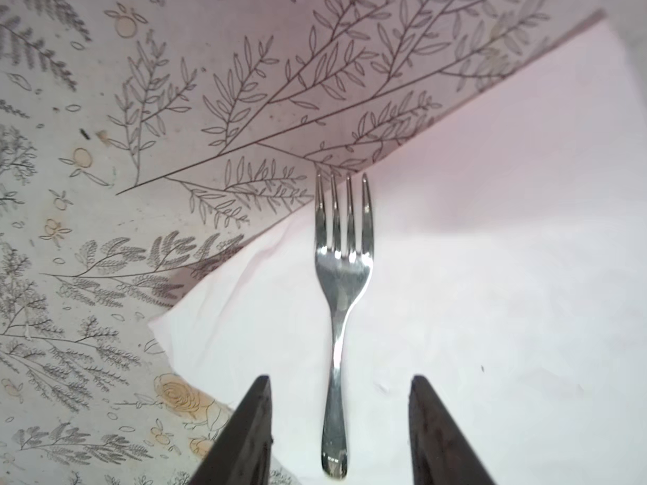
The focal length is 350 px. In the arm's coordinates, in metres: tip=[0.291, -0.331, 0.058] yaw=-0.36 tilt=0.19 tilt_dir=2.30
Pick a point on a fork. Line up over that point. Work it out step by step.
Fork: pixel (340, 266)
Where the gripper would land: (359, 282)
Offset right in the image ≈ -0.007 m
Offset up in the image ≈ 0.006 m
Image right, in the arm's axes = (cos(yaw), sin(yaw)) = (cos(-0.36), sin(-0.36)) = (0.936, -0.352)
Image up, in the arm's axes = (-sin(yaw), cos(yaw)) = (0.352, 0.936)
Move = offset right × image right + offset up × image up = -0.007 × (0.936, -0.352) + 0.006 × (0.352, 0.936) = (-0.004, 0.008) m
Goal = tip + move = (0.291, -0.331) + (-0.004, 0.008) = (0.287, -0.323) m
Distance to move = √((-0.004)² + 0.008²) = 0.009 m
Lined up already (within 0.02 m)? 0.009 < 0.02, so yes
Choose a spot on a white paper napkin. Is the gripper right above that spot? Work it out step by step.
White paper napkin: pixel (544, 294)
Where the gripper would land: (359, 282)
Offset right in the image ≈ 0.067 m
Offset up in the image ≈ 0.004 m
Image right, in the arm's axes = (cos(yaw), sin(yaw)) = (cos(-0.36), sin(-0.36)) = (0.936, -0.352)
Image up, in the arm's axes = (-sin(yaw), cos(yaw)) = (0.352, 0.936)
Move = offset right × image right + offset up × image up = 0.067 × (0.936, -0.352) + 0.004 × (0.352, 0.936) = (0.064, -0.020) m
Goal = tip + move = (0.291, -0.331) + (0.064, -0.020) = (0.355, -0.351) m
Distance to move = √(0.064² + (-0.020)²) = 0.067 m
Lined up (within 0.02 m)? 0.067 ≥ 0.02, so no
